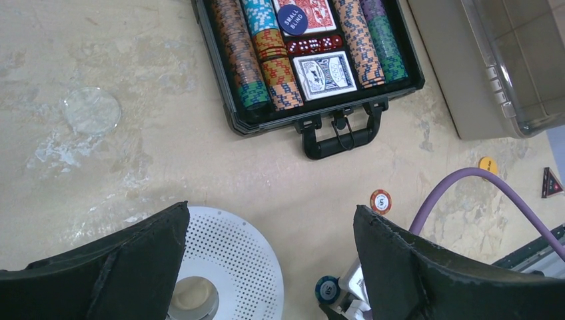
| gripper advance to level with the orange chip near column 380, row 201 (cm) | 17.9 |
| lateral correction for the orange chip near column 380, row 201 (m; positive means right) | +0.159 |
